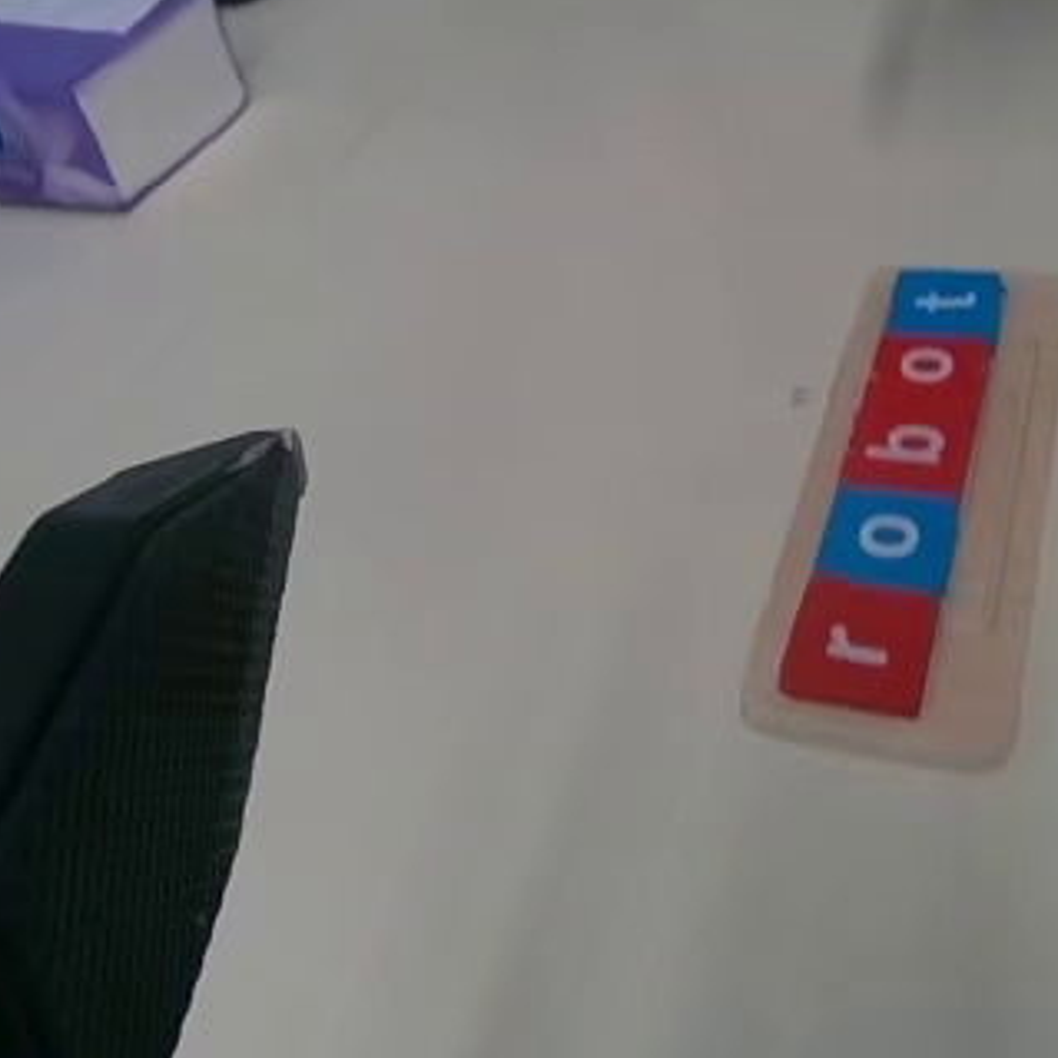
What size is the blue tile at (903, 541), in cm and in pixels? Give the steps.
Real size ≈ 3.0 cm
Edges: (827, 530), (952, 548)
Apparent size = √((952 − 827)² + (548 − 530)²) = 126 px
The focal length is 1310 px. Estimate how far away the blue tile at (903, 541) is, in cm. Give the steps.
Distance = focal length × real size ÷ apparent size = 1310 × 3.0 ÷ 126 = 31.2 cm
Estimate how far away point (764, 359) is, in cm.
37.7
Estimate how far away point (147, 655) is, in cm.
7.4
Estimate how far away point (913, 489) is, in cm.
32.3
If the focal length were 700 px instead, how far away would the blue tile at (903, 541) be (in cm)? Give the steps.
Distance = focal length × real size ÷ apparent size = 700 × 3.0 ÷ 126 = 16.7 cm
